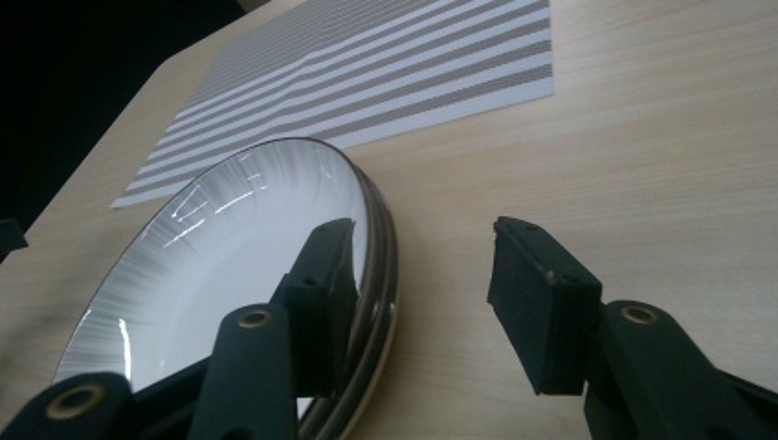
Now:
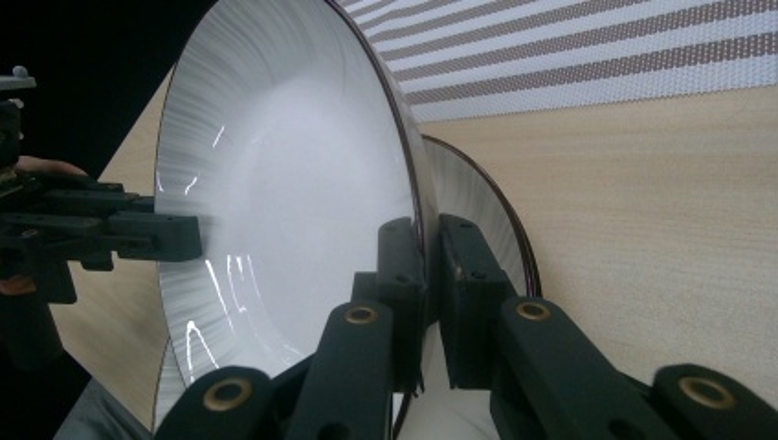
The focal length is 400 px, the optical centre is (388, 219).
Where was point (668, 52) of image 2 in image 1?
[491, 81]
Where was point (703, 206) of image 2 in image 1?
[517, 176]
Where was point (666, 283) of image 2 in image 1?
hidden
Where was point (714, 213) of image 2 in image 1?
[524, 179]
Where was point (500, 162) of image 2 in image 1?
[382, 172]
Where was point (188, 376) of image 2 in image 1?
hidden
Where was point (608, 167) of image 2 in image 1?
[456, 162]
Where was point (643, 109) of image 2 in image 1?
[477, 120]
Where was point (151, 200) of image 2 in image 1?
moved
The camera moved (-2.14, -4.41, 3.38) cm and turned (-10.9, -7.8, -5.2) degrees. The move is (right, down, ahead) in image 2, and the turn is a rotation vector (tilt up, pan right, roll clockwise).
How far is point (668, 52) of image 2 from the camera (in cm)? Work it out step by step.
Match in image 1: (491, 81)
Lens distortion: small
Without the rotation = (491, 81) rotated by (10.9, 7.8, 5.2) degrees = (582, -7)
Shift in x = 582 - 668 = -86 px
Pixels from centre = 582 - 388 = 194 px
Depth = (focal length * move right - pixels from centre * move ahead) / shift = (400 * (-2.14) - 194 * 3.38) / (-86) = (-856 - 655.72) / (-86) = -1511.72 / (-86) = 17.6 cm
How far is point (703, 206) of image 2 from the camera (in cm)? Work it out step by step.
Match in image 1: (517, 176)
Lens distortion: small
Without the rotation = (517, 176) rotated by (10.9, 7.8, 5.2) degrees = (594, 107)
Shift in x = 594 - 703 = -109 px
Pixels from centre = 594 - 388 = 206 px
Depth = (focal length * move right - pixels from centre * move ahead) / shift = (400 * (-2.14) - 206 * 3.38) / (-109) = (-856 - 696.28) / (-109) = -1552.28 / (-109) = 14.2 cm
